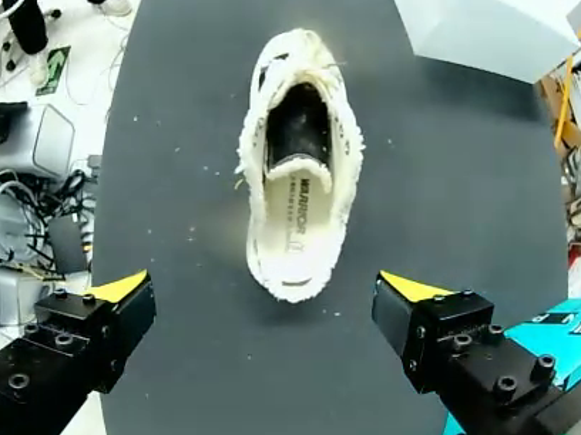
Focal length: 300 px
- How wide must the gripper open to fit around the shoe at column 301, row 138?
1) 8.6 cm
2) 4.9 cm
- 1
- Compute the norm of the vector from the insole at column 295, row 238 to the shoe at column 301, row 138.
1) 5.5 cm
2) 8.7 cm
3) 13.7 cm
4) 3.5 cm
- 2
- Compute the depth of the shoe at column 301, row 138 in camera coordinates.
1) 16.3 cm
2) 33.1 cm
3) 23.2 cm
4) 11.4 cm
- 3
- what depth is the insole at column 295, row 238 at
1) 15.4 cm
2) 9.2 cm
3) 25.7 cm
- 3
